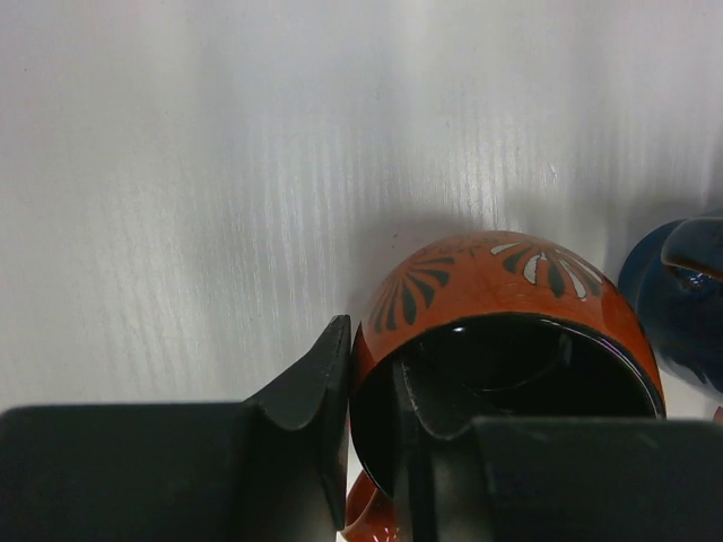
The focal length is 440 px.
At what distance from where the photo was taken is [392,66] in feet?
0.46

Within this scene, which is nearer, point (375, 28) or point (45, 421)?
point (45, 421)

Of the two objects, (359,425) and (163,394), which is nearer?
(359,425)

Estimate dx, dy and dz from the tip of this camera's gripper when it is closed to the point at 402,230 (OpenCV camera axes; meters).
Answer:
(0.011, -0.033, 0.004)

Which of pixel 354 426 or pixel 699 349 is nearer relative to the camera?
pixel 354 426

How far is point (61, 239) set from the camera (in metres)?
0.14

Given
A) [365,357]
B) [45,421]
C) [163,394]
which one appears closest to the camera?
[45,421]

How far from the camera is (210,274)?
14.9cm

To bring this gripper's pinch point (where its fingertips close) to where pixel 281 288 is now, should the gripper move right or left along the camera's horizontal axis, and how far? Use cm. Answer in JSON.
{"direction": "left", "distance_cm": 3.1}

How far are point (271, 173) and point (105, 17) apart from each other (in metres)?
0.06

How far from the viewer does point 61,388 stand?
0.15m

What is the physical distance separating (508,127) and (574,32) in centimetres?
3.6

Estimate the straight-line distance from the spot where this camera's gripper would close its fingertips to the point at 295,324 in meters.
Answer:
0.03

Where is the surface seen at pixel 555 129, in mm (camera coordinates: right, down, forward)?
(65, -49, 151)

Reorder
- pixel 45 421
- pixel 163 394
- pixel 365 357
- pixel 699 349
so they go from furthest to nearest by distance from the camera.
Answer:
pixel 163 394 > pixel 699 349 > pixel 365 357 > pixel 45 421

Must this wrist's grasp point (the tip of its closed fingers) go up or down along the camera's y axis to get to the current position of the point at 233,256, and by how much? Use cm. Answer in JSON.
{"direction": "up", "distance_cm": 2.4}

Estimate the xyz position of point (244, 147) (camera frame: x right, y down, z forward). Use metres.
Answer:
(-0.039, -0.040, 0.140)

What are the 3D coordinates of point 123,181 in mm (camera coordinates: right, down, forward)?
(-77, -29, 138)

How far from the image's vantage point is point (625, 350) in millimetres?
95

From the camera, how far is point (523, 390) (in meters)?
0.14

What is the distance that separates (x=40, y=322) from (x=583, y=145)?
195 mm

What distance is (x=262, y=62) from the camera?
0.13 m

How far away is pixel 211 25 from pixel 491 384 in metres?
0.14

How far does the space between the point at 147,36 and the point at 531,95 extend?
122 millimetres

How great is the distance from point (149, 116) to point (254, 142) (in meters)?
0.03

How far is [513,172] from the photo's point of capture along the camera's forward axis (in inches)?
6.02

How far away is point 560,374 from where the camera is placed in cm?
13.2
